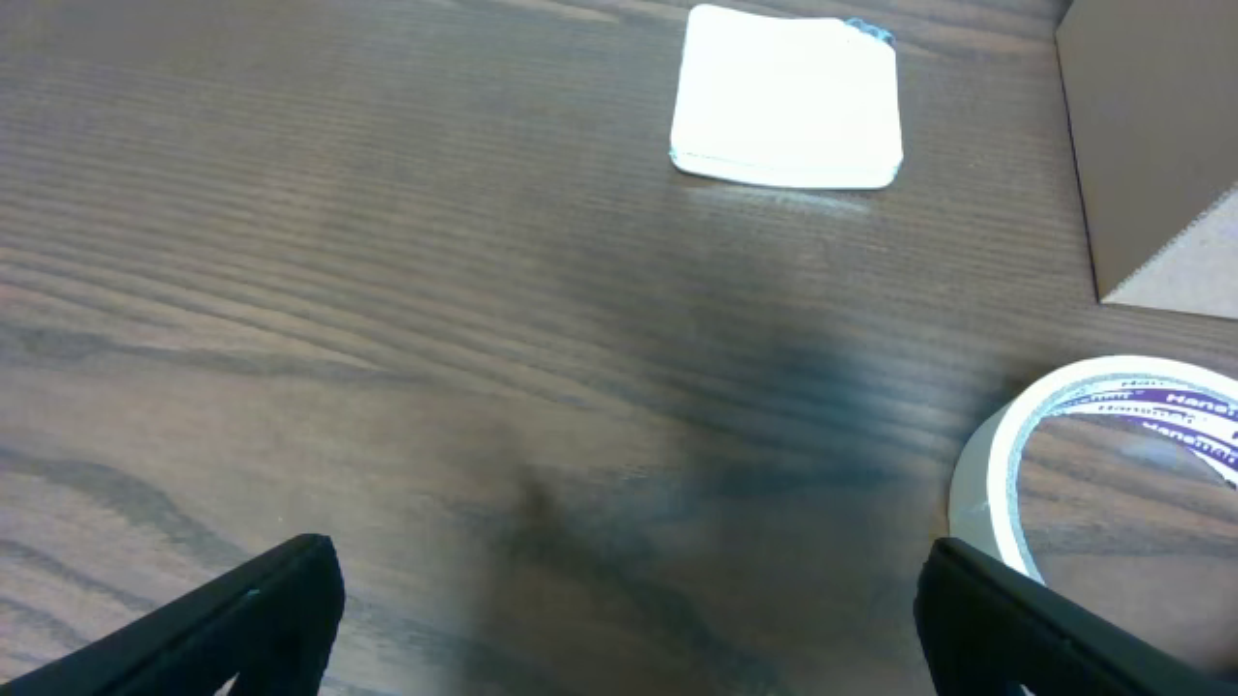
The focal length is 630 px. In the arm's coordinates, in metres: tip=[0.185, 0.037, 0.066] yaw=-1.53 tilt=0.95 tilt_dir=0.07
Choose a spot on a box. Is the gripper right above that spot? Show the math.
Box: at (1146, 49)
Spot straight below the gripper: (634, 618)
Offset right in the image ≈ 0.161 m
Offset up in the image ≈ 0.159 m
Image right, in the arm's axes = (cos(yaw), sin(yaw)) = (cos(-1.53), sin(-1.53)) = (0.041, -0.999)
Image up, in the arm's axes = (-sin(yaw), cos(yaw)) = (0.999, 0.041)
Move = offset right · image right + offset up · image up = 0.161 · (0.041, -0.999) + 0.159 · (0.999, 0.041) = (0.165, -0.154) m
New position = tip + move = (0.185, 0.037) + (0.165, -0.154) = (0.350, -0.117) m
Distance to move = √(0.165² + (-0.154)²) = 0.226 m
Lined up (within 0.02 m)? 0.226 ≥ 0.02, so no
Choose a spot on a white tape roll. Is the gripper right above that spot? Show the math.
White tape roll: at (1157, 393)
Spot straight below the gripper: (634, 618)
Offset right in the image ≈ 0.139 m
Offset up in the image ≈ 0.053 m
Image right, in the arm's axes = (cos(yaw), sin(yaw)) = (cos(-1.53), sin(-1.53)) = (0.041, -0.999)
Image up, in the arm's axes = (-sin(yaw), cos(yaw)) = (0.999, 0.041)
Move = offset right · image right + offset up · image up = 0.139 · (0.041, -0.999) + 0.053 · (0.999, 0.041) = (0.059, -0.137) m
New position = tip + move = (0.185, 0.037) + (0.059, -0.137) = (0.244, -0.100) m
Distance to move = √(0.059² + (-0.137)²) = 0.149 m
Lined up (within 0.02 m)? 0.149 ≥ 0.02, so no
